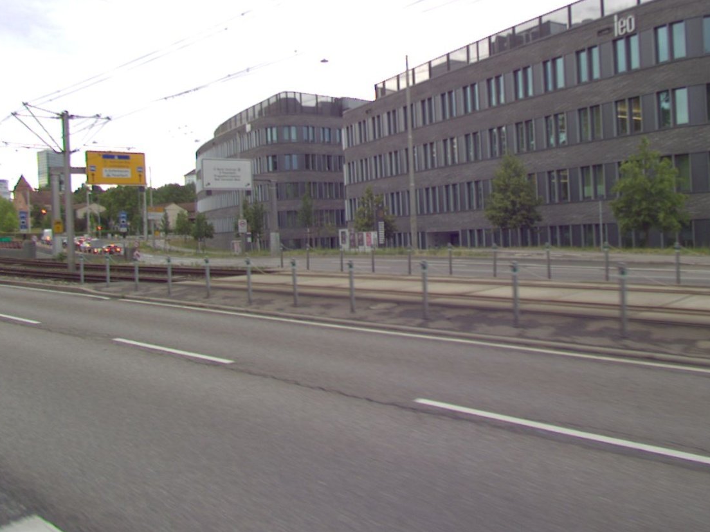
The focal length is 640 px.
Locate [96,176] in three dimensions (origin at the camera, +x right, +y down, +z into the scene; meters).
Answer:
(-19.32, -6.59, 48.88)

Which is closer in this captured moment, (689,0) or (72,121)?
(689,0)

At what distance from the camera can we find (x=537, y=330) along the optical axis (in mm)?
9272

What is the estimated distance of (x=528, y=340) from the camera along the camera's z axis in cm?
891

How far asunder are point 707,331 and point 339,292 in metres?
9.37

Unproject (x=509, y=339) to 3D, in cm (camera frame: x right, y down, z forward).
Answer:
(219, 101, 904)

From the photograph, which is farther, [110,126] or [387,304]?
[110,126]

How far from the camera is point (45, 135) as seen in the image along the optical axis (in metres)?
30.7

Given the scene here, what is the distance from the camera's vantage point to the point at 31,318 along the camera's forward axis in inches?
547

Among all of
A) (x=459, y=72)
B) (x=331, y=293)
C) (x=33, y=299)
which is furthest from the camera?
(x=33, y=299)

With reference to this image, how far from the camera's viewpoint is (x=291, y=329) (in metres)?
11.2

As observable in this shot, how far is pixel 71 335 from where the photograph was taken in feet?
36.2

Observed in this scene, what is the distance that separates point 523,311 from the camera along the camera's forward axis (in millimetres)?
11083

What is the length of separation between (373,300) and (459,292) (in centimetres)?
213

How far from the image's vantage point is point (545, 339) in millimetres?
8845

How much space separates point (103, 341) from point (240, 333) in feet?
6.90

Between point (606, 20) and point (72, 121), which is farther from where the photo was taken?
point (72, 121)

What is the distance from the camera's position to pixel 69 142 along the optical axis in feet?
105

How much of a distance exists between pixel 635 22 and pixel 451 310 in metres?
10.7

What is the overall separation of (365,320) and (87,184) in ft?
140

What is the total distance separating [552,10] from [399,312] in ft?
35.0

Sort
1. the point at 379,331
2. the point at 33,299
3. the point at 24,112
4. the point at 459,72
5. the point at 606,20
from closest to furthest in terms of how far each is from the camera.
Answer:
the point at 606,20 < the point at 459,72 < the point at 379,331 < the point at 33,299 < the point at 24,112

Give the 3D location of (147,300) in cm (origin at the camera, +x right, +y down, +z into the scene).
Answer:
(-526, 84, 1670)
